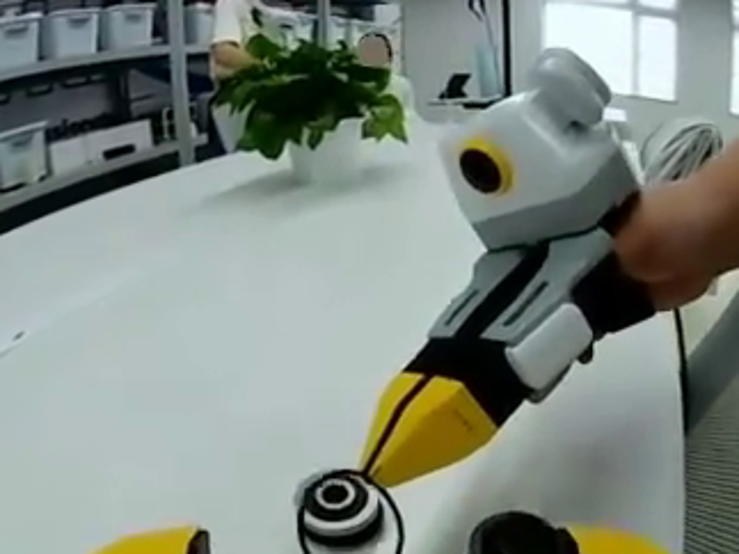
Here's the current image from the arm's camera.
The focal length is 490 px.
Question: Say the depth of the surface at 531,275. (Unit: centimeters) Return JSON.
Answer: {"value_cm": 21.4}

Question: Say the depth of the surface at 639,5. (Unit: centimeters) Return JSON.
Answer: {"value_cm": 409.1}

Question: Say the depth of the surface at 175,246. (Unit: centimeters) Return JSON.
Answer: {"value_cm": 64.4}

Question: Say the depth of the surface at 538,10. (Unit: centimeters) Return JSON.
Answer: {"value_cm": 466.6}

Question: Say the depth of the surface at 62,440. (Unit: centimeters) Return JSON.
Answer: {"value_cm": 27.5}

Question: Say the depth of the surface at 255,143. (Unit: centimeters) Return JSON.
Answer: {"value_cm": 86.6}

